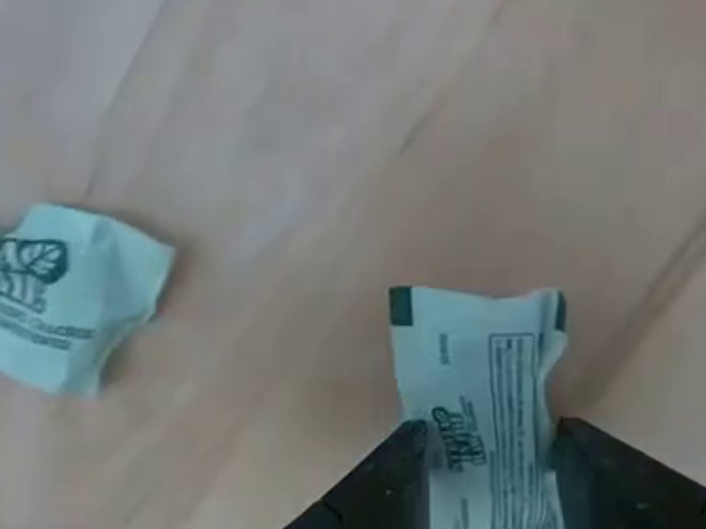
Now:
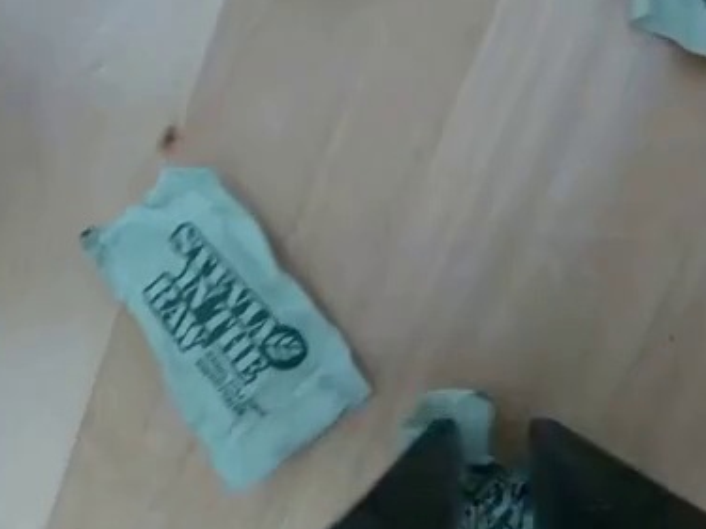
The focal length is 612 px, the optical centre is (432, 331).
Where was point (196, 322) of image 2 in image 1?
moved
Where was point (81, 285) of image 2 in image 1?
out of view
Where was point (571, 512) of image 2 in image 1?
on the gripper
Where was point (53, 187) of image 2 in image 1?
out of view
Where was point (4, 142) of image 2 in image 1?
out of view
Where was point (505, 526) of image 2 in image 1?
moved
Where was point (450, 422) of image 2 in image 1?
on the gripper
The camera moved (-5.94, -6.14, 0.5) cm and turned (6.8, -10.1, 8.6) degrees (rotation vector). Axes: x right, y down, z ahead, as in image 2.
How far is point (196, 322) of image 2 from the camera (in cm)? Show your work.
Match in image 1: it moved, so can't triangulate
Estimated depth ≈ 11.0 cm
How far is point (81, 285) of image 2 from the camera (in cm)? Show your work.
Match in image 1: out of view, so can't triangulate
Estimated depth ≈ 11.9 cm
